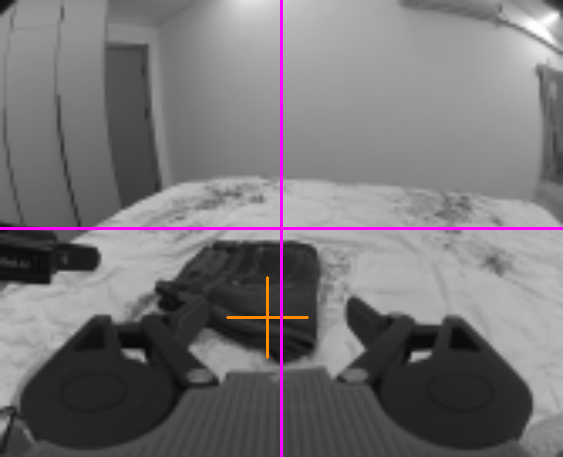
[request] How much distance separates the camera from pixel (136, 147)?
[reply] 2.44 m
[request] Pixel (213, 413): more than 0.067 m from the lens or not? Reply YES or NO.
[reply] NO
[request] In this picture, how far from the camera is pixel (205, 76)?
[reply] 2.25 m
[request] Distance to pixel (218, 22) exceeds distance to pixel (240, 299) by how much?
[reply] 1.57 m
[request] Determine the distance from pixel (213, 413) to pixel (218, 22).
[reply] 2.95 m
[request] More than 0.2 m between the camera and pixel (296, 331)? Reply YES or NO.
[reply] YES
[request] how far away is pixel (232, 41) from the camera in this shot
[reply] 1.99 m
